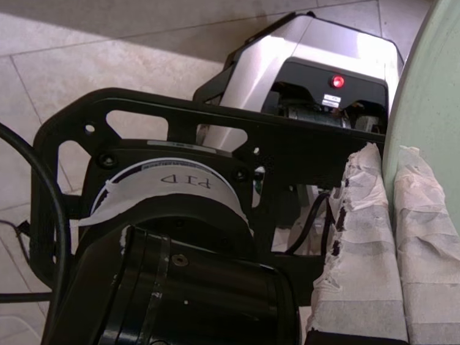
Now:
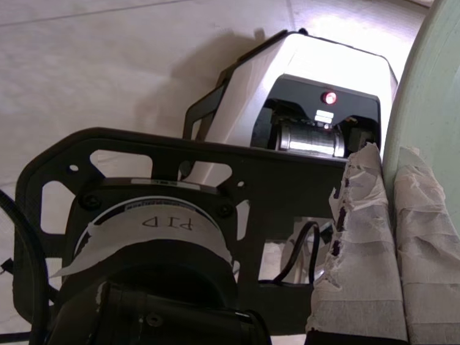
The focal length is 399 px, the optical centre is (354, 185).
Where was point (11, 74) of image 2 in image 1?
[139, 74]
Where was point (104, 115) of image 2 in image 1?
hidden
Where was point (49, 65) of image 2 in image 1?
[170, 66]
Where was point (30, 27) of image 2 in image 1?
[159, 33]
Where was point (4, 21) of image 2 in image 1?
[138, 28]
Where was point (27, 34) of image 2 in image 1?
[156, 39]
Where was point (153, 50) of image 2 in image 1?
hidden
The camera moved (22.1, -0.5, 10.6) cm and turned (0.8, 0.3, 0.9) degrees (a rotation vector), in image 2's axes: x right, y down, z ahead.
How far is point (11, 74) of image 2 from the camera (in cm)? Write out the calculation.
In image 1: (139, 74)
Lens distortion: too large to triangulate
Depth by eye ≈ 87.3 cm
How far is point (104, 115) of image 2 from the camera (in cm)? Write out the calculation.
In image 1: hidden, so can't triangulate
Depth by eye ≈ 94.7 cm
